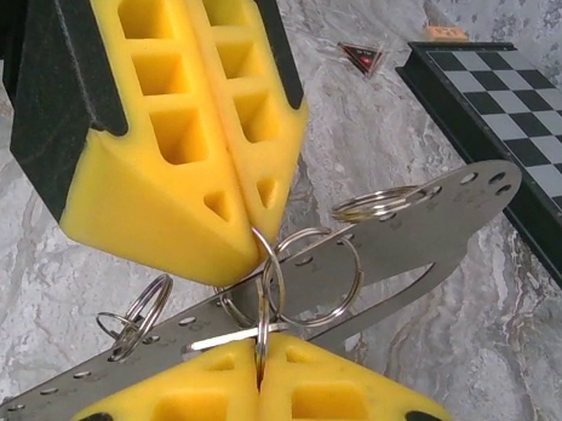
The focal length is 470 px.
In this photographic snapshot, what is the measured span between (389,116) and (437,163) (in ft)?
0.27

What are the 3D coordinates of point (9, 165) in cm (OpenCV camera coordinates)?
(-23.3, -3.9, 38.8)

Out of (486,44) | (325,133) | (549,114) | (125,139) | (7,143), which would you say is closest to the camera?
(125,139)

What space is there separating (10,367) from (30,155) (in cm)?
25.4

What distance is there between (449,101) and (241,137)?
1.708 ft

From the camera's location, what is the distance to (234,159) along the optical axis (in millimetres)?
91

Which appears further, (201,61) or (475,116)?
(475,116)

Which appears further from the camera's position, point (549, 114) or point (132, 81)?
point (549, 114)

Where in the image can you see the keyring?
(263,309)

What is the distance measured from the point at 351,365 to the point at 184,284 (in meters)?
0.30

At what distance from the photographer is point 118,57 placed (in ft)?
0.26

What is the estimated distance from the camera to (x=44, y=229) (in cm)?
36.1

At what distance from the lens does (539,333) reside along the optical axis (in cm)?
42.4

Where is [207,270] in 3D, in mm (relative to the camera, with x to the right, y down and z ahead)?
(-15, 12, 95)

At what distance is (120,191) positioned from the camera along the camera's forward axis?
82 millimetres

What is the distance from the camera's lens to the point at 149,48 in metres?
0.08

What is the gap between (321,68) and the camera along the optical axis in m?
0.59

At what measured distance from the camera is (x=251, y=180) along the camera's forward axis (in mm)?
93
